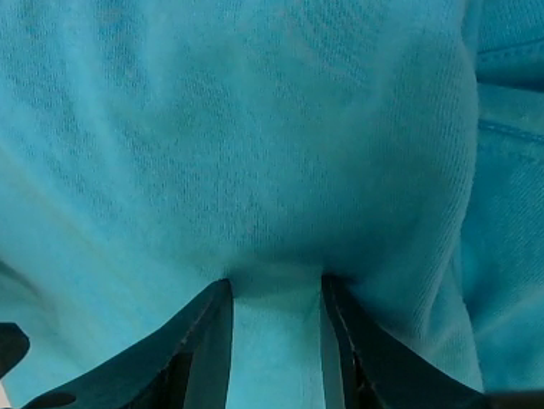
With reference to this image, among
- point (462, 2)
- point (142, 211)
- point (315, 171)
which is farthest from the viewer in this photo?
point (142, 211)

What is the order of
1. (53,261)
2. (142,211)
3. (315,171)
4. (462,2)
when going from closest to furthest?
(462,2)
(315,171)
(142,211)
(53,261)

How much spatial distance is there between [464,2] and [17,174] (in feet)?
0.38

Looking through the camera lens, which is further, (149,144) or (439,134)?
(149,144)

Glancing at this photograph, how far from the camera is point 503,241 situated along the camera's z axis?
123 millimetres

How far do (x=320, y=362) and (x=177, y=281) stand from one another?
0.04 meters

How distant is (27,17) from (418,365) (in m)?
0.10

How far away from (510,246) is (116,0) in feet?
0.31

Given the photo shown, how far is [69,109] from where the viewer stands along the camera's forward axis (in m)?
0.13

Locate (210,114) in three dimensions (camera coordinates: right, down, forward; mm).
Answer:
(-12, -18, 115)

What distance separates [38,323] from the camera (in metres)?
0.21

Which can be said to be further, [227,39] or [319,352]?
[319,352]

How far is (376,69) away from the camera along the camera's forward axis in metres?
0.10

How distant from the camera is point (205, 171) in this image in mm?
123

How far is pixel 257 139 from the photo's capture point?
0.377ft

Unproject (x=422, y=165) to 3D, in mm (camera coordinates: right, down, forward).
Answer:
(28, -7, 106)

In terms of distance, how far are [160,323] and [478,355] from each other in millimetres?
91

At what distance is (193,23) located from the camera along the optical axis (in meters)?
0.10

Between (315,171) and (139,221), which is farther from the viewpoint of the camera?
(139,221)

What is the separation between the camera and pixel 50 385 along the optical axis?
22.7cm

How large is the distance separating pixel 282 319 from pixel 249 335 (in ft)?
0.04

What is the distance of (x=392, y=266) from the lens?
120 mm

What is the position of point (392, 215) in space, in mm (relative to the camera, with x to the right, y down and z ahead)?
(24, 2, 114)
